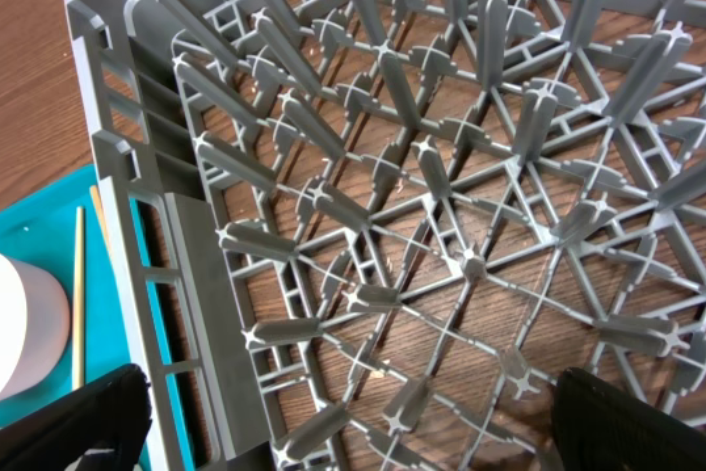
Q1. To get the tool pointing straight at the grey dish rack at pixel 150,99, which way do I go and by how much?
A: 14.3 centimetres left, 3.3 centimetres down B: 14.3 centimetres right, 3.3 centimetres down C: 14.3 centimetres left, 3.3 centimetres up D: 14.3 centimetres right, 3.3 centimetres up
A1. C

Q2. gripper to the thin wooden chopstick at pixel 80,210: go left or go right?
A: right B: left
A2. B

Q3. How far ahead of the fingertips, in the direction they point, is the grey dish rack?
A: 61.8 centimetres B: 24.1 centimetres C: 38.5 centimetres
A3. B

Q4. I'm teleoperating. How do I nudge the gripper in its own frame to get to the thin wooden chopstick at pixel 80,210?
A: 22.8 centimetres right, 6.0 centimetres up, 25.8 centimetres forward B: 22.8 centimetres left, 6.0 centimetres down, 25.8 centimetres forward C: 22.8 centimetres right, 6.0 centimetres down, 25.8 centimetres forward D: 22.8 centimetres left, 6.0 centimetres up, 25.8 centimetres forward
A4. B

